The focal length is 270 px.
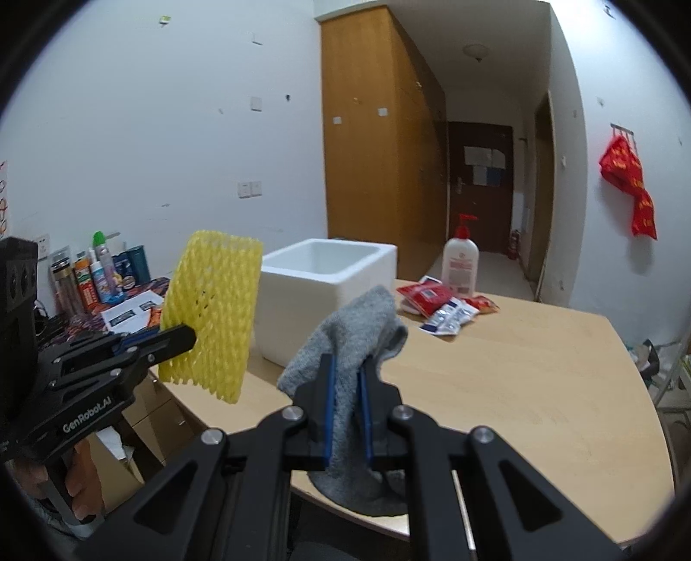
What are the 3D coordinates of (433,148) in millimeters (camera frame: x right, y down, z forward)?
(978, -1631, 2535)

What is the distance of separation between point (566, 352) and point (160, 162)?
1.47 m

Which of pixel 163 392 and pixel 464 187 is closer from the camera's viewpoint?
pixel 163 392

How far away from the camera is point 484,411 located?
28.7 cm

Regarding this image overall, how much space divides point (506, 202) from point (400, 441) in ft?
14.14

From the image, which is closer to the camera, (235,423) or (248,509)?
(248,509)

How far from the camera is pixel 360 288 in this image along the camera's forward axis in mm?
323

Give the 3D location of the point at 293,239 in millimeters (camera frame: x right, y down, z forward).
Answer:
(-358, -368, 1736)

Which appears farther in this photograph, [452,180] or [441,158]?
[452,180]

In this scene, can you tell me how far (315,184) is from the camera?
1.84 m

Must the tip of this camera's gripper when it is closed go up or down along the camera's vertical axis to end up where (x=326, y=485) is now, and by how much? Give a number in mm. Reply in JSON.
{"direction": "down", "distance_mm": 40}

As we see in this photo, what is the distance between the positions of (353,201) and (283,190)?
553 mm

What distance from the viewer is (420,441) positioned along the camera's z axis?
6.4 cm

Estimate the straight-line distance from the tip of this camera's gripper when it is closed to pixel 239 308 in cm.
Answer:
8.1

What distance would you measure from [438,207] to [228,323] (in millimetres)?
3358

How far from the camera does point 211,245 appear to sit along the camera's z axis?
161mm

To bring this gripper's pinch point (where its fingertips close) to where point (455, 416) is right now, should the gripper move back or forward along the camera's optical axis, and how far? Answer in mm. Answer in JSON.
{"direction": "forward", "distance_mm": 159}

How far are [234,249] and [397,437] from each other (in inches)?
5.82

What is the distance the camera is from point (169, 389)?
33.4 cm

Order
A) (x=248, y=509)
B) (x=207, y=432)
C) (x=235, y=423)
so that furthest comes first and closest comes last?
(x=235, y=423)
(x=207, y=432)
(x=248, y=509)

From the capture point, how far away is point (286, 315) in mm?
340

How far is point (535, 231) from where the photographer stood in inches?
93.05

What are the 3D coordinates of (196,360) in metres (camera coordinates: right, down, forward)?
(-0.102, 0.046, 0.156)

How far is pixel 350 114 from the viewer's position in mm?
1613

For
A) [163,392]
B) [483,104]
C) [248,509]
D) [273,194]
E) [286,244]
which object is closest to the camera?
[248,509]

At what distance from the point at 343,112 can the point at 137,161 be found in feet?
4.81

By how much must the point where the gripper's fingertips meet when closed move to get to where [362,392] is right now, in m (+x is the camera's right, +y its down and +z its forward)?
(0.005, 0.000, -0.036)
